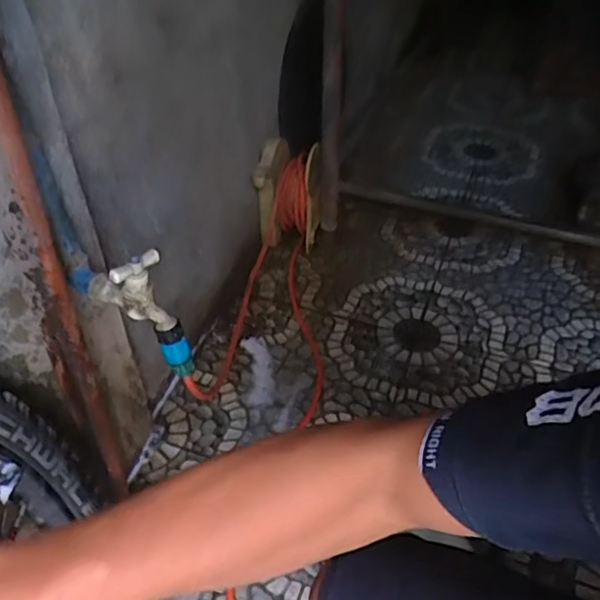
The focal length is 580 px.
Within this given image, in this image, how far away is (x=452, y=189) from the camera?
1.58 metres

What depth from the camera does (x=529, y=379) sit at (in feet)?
3.58

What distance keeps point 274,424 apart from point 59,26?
696 millimetres

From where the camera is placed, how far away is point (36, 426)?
1.965ft

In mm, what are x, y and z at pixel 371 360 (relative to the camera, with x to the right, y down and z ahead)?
(139, 116, 1123)

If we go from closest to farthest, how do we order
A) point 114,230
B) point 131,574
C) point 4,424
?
point 131,574 < point 4,424 < point 114,230

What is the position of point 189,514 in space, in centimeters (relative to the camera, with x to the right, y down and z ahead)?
(-6.2, 12.0, 32.5)

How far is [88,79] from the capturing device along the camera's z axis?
73.8cm

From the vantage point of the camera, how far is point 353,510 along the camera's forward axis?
345 mm

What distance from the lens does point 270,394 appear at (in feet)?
3.55

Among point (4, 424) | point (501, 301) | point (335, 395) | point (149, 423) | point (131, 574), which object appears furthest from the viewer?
point (501, 301)

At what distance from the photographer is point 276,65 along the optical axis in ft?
4.01

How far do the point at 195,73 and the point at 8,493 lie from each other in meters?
0.72

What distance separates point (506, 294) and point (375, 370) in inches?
14.25

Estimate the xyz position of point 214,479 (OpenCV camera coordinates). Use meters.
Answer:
(-0.049, 0.102, 0.332)

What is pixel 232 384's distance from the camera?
110.2 centimetres

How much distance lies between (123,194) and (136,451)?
0.41m

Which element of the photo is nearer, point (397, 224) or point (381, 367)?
point (381, 367)

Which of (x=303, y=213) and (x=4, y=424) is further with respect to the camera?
(x=303, y=213)

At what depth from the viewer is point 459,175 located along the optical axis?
1.63 meters

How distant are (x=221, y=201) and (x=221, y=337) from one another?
27.5 centimetres

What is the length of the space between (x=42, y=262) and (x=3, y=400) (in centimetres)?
13.9

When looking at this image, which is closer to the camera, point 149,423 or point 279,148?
point 149,423
